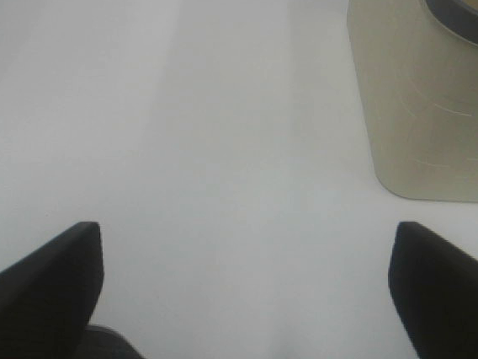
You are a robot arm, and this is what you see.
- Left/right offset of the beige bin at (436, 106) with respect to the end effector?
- 14.0 centimeters right
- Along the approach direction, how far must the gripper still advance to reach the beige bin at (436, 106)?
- 19.0 centimeters
